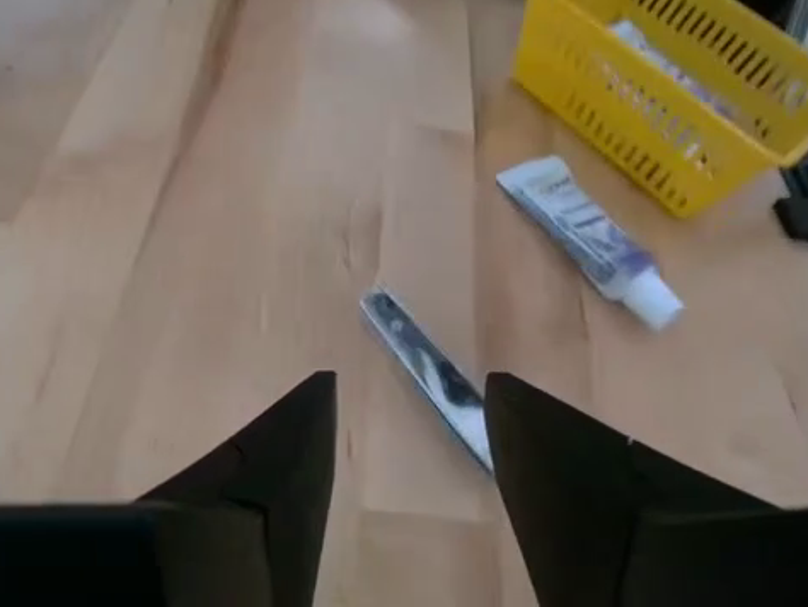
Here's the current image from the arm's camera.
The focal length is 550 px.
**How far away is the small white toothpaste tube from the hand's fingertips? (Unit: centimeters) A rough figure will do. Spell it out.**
sixteen centimetres

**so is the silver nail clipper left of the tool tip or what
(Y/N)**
N

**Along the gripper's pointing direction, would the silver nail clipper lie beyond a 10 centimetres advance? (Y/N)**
N

